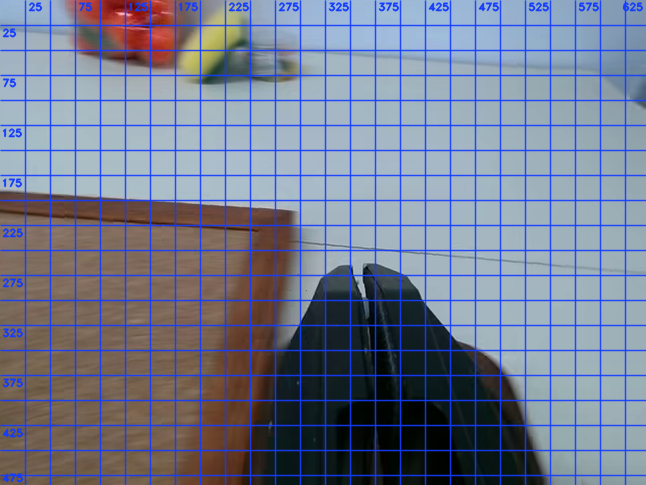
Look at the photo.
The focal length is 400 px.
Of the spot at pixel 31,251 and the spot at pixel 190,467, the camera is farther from the spot at pixel 31,251.
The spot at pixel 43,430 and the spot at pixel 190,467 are 4.9 cm apart.
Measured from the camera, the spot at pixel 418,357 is 6.4 cm away.
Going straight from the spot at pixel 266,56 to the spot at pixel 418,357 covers 41.6 cm.
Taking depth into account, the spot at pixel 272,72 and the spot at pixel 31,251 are 31.3 cm apart.
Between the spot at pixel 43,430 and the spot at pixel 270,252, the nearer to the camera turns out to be the spot at pixel 43,430.
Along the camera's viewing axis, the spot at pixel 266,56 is 41.4 cm out.
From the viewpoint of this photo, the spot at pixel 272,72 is 42.2 cm away.
